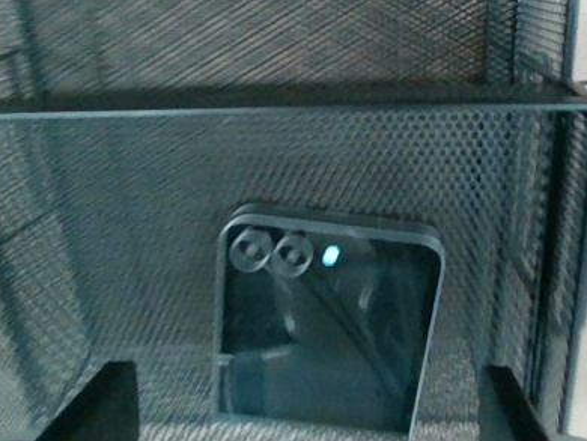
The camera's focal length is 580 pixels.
The approach-axis offset between the TCP and the small squarish black phone is 1 inch.
